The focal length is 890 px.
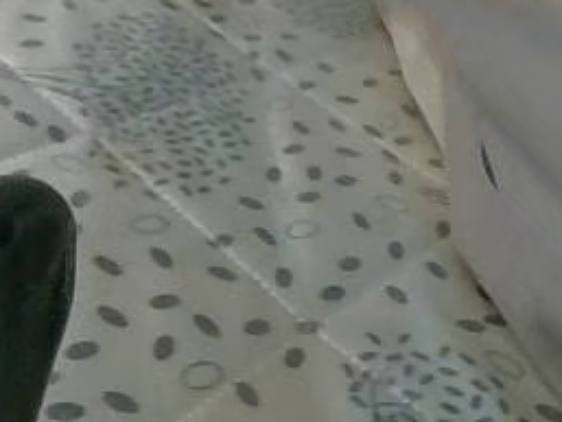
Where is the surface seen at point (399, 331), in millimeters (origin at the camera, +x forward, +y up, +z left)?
(266, -35, -35)

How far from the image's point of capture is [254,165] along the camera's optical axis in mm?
312

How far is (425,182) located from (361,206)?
0.114 ft

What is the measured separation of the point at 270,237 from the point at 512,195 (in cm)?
7.6

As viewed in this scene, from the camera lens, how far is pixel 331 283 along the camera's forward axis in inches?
10.81

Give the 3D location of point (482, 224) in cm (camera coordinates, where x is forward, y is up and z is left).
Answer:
(28.1, -0.4, -6.4)

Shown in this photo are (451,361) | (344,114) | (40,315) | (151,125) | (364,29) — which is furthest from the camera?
(364,29)

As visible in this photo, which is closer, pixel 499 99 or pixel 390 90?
pixel 499 99

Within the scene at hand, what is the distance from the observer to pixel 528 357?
26.9 cm

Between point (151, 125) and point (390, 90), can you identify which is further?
point (390, 90)

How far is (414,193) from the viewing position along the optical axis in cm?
32.4

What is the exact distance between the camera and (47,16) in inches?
13.69

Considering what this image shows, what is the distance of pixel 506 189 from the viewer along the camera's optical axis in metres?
0.268

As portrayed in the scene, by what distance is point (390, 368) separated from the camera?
25.3 cm

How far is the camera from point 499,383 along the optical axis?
0.850 feet

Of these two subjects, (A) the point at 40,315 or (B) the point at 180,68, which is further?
(B) the point at 180,68

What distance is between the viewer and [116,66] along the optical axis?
33.2 centimetres

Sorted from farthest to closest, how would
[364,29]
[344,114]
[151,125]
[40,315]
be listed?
1. [364,29]
2. [344,114]
3. [151,125]
4. [40,315]

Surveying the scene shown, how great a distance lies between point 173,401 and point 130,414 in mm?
12

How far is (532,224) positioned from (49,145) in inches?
5.94

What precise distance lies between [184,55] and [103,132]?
6.7cm

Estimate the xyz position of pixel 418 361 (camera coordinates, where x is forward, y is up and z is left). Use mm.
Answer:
(258, -43, -40)

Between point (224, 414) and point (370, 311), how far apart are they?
0.206 feet
